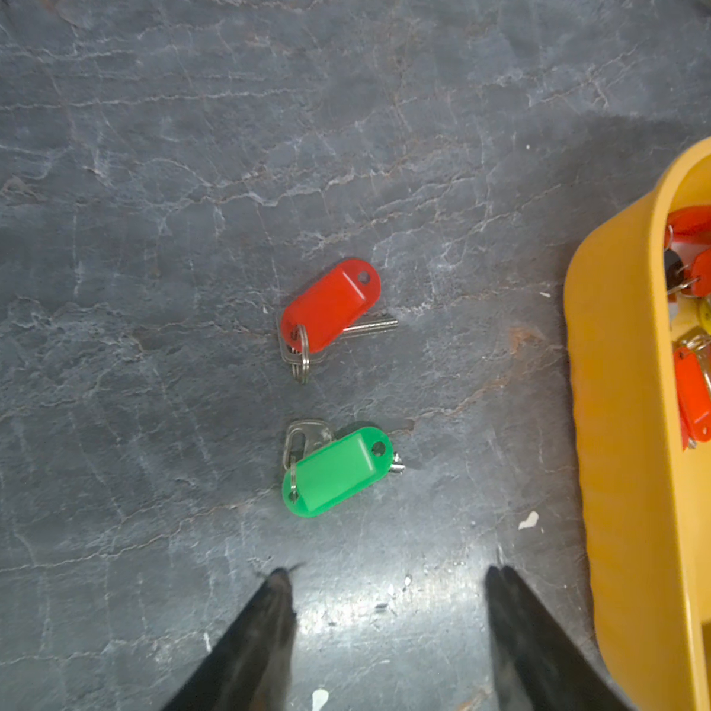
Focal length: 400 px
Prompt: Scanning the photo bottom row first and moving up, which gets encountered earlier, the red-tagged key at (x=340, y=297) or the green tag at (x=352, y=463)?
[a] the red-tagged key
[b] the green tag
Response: [b]

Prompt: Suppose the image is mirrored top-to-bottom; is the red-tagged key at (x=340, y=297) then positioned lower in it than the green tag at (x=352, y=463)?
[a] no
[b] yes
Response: [b]

